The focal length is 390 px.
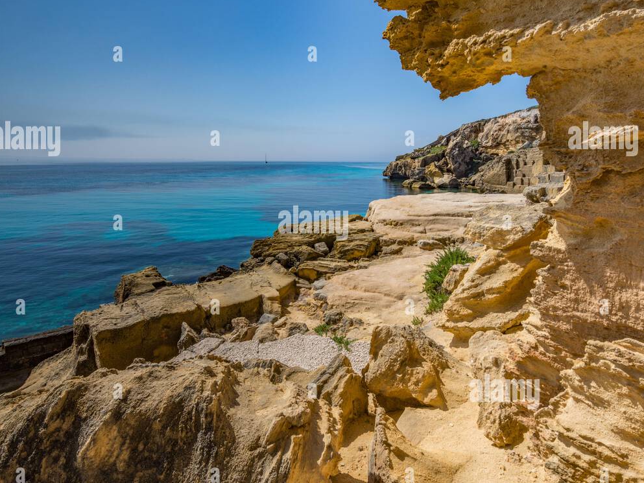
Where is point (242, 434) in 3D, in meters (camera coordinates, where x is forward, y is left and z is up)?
(2.96, 0.62, -1.50)

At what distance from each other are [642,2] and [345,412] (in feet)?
15.4

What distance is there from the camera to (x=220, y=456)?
112 inches

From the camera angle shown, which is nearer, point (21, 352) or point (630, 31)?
point (630, 31)

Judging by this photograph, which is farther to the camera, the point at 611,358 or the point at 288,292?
the point at 288,292

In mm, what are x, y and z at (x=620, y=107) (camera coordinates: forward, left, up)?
(3275, -2438, 1091)

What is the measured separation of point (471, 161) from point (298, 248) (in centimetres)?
4263

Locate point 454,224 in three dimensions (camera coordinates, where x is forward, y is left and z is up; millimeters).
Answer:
(16853, -5655, 702)

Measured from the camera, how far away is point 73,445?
9.25ft

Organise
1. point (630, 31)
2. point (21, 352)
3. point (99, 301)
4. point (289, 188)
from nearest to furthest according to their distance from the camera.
1. point (630, 31)
2. point (21, 352)
3. point (99, 301)
4. point (289, 188)

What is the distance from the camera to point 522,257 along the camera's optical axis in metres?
6.01

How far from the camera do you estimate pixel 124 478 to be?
277 centimetres

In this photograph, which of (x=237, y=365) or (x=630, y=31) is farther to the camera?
(x=237, y=365)

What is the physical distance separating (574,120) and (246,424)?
12.5ft

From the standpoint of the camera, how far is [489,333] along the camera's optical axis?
5.79m

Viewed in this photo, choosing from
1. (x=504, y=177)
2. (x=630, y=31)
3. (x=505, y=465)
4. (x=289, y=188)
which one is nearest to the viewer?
(x=630, y=31)

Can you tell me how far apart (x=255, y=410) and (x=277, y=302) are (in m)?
7.79

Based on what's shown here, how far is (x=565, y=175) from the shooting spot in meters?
4.18

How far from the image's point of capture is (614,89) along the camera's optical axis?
332 centimetres

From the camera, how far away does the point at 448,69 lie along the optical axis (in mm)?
4145

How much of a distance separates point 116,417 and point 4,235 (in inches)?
1343

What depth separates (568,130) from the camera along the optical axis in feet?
11.9

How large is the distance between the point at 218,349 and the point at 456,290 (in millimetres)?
4793
